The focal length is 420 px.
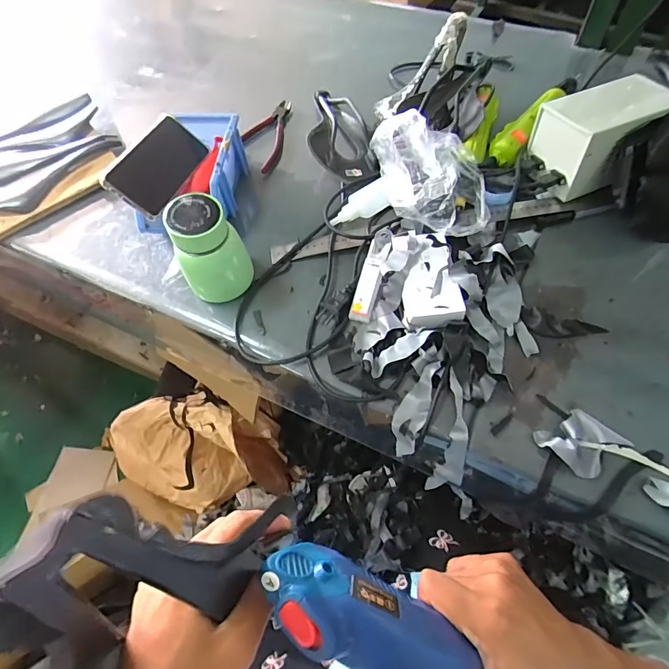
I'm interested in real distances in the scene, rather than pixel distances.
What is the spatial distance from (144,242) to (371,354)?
1.202ft

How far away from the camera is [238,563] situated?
21.8 centimetres

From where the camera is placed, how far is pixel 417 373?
46.7 centimetres

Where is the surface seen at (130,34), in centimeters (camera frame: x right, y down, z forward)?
(-43.9, -64.6, 90.5)

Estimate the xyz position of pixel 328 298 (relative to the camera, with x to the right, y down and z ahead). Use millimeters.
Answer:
(-7, -44, 514)

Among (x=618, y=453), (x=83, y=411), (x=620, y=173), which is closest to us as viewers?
(x=618, y=453)

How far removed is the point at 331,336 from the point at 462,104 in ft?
1.366

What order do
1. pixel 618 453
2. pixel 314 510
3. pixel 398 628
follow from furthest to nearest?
pixel 314 510 → pixel 618 453 → pixel 398 628

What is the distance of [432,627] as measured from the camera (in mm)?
237

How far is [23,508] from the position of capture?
130.0 centimetres

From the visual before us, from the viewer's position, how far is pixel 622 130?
1.598 feet

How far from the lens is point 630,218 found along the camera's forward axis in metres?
0.509

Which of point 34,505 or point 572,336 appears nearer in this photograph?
point 572,336

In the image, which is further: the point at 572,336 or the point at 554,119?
the point at 554,119

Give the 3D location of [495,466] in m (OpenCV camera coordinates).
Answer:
(0.167, 0.137, 0.436)

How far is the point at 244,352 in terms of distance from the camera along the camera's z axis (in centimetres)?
50.2

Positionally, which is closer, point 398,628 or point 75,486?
point 398,628

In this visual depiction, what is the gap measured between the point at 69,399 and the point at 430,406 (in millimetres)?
1388

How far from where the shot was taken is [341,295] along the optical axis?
0.514 metres

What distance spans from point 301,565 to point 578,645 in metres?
0.176

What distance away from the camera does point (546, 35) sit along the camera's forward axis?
0.759 m

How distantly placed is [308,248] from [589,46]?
26.01 inches

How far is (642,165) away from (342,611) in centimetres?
56.2
